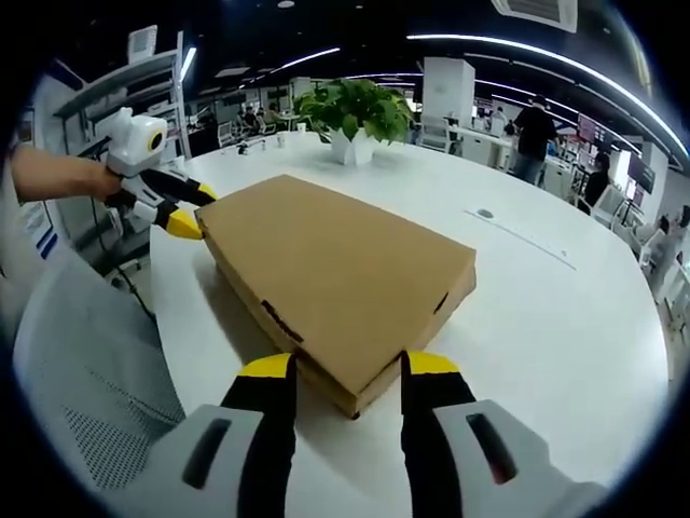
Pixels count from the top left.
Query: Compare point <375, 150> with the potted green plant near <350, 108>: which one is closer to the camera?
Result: The closer one is the potted green plant near <350, 108>.
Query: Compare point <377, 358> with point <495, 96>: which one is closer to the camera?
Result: The closer one is point <377, 358>.
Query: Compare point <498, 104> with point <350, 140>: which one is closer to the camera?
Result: The closer one is point <350, 140>.
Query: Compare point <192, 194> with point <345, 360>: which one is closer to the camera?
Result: The closer one is point <345, 360>.
